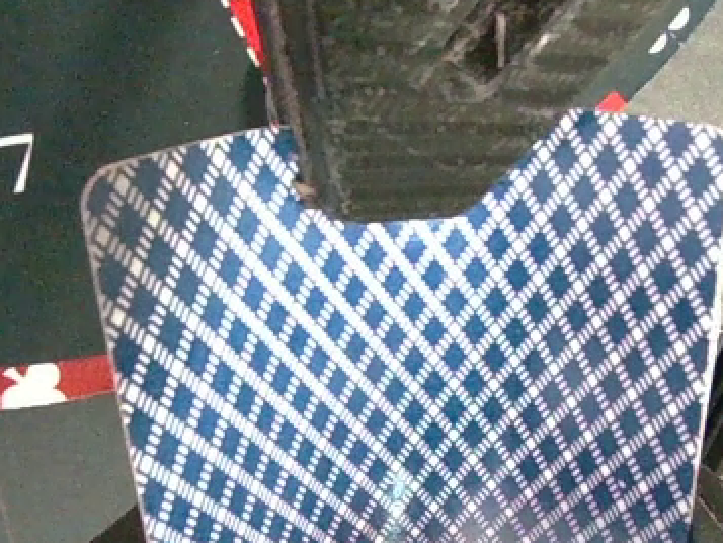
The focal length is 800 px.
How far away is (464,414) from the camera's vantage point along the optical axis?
0.080 m

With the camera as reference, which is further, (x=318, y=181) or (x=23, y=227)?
(x=23, y=227)

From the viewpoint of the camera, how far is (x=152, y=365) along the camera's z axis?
0.073 m

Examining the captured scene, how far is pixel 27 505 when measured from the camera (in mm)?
205

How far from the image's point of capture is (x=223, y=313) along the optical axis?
7.3 cm

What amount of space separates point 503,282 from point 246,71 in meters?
0.129

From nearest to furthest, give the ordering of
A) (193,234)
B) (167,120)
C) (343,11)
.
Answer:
(343,11), (193,234), (167,120)

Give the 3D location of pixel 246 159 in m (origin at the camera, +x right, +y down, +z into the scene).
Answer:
(-0.010, -0.010, 0.069)

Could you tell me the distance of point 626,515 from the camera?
0.079m

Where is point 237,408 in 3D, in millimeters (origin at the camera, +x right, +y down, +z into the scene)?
(-11, 13, 76)

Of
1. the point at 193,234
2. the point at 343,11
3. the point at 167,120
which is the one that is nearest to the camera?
the point at 343,11

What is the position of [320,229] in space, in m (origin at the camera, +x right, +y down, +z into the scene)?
(-0.003, -0.004, 0.072)

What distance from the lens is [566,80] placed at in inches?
2.37

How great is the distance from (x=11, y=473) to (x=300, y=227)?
163 mm

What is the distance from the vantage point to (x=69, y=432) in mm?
202

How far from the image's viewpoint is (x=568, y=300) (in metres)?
0.075

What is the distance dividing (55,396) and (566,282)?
158 mm

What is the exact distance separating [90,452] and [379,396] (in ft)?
0.476

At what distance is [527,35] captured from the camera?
2.29 inches

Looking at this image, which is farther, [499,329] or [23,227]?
[23,227]

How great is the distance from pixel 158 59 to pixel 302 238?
0.131 m

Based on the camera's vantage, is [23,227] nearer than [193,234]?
No

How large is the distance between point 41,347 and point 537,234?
0.156 meters
